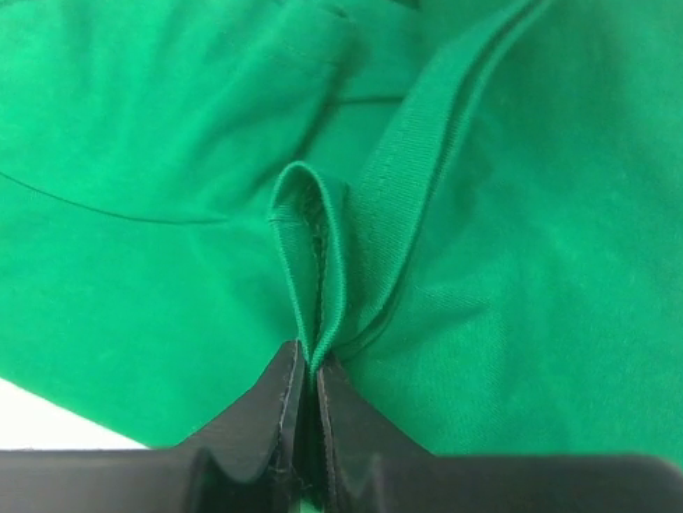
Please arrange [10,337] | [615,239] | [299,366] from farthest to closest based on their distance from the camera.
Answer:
[10,337]
[615,239]
[299,366]

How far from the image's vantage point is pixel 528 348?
0.16m

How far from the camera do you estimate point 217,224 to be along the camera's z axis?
20.2 centimetres

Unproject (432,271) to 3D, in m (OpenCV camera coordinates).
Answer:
(0.026, 0.005, 0.159)

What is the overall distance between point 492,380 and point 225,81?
142 mm

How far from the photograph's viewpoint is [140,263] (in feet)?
0.70

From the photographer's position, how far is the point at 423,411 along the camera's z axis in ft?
0.51

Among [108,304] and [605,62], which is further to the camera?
[108,304]

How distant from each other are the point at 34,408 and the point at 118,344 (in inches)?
2.44

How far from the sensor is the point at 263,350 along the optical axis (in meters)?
0.19

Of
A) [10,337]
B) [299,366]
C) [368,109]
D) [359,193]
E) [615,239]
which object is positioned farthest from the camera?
[10,337]

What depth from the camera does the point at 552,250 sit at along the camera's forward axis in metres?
0.17

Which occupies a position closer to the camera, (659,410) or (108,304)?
(659,410)

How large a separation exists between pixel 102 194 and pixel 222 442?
0.18 meters

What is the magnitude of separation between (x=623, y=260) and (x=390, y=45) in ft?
0.35

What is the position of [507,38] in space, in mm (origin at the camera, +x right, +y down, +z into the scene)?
(44, -57, 150)

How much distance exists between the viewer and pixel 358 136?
0.671 ft

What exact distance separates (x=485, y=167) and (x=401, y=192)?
47 millimetres

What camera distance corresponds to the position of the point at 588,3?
0.18 m

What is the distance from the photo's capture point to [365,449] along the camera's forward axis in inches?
3.06

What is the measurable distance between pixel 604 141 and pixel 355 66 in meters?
0.09

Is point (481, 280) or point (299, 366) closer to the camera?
point (299, 366)

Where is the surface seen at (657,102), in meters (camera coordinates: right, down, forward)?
(0.095, -0.046, 0.171)
